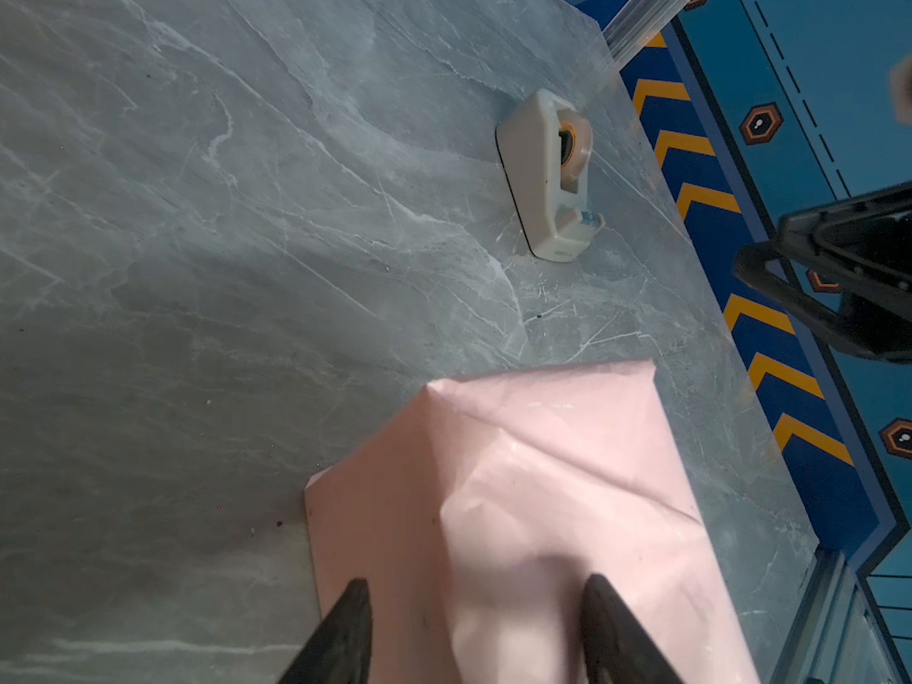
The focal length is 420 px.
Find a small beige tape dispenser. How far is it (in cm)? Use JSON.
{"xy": [545, 136], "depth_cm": 32.0}
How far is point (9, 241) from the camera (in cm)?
15.2
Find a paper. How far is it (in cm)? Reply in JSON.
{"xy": [519, 484], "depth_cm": 9.1}
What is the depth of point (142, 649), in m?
0.142
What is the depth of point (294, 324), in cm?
20.5
